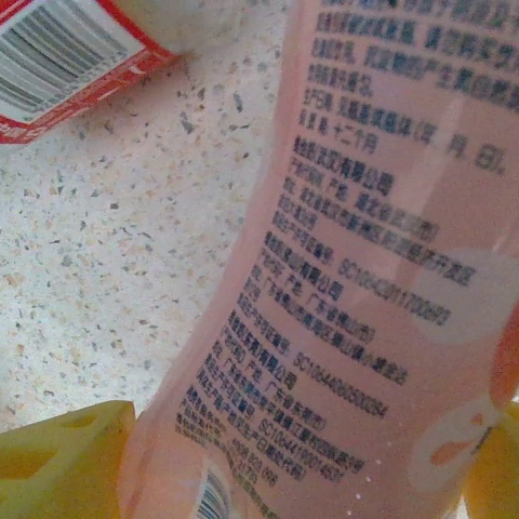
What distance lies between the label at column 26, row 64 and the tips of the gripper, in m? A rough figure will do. About 0.09 m
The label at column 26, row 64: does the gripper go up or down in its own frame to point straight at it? Up
